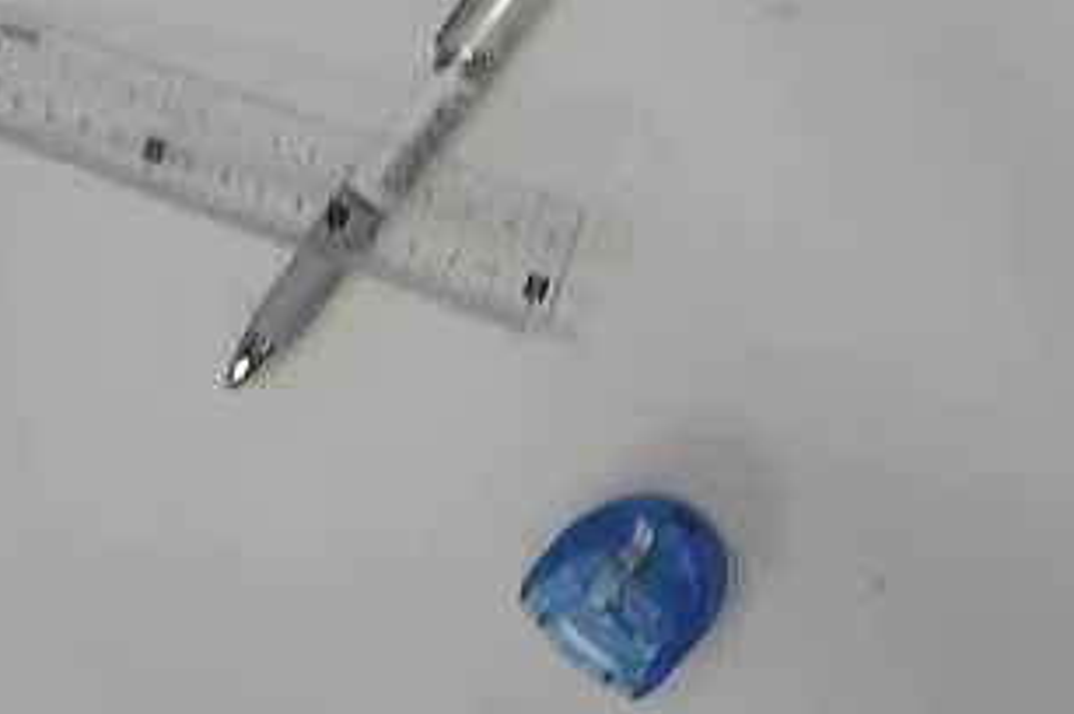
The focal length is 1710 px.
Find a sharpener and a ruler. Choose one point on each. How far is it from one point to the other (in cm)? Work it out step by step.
Sharpener: pixel (624, 596), depth: about 35.4 cm
Ruler: pixel (281, 166), depth: about 38.5 cm
Offset in the image plane: about 12.1 cm
Depth offset = 38.5 - 35.4 = 3.1 cm
Straight-line distance = sqrt(offset in the image plane^2 + depth offset^2) = sqrt(12.1^2 + 3.1^2) = 12.5 cm
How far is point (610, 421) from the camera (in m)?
0.370
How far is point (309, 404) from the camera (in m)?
0.392
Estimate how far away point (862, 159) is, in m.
0.347
